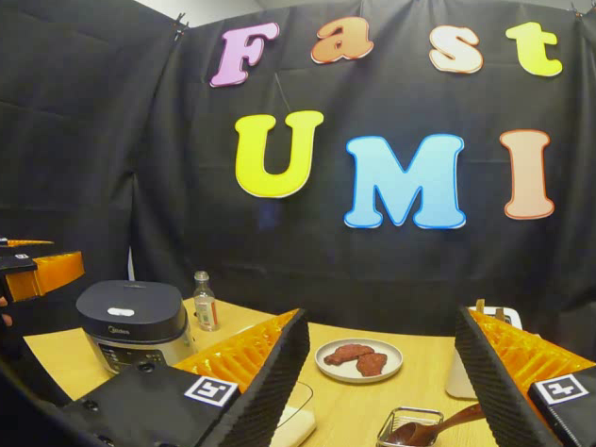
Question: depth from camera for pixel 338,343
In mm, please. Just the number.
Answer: 711

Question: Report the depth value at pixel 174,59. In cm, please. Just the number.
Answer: 131.0

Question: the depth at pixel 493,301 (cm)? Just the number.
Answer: 75.4

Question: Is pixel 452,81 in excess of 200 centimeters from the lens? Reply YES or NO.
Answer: NO

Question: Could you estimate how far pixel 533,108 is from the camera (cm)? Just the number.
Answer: 68.6

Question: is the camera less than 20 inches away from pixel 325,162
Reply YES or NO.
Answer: NO

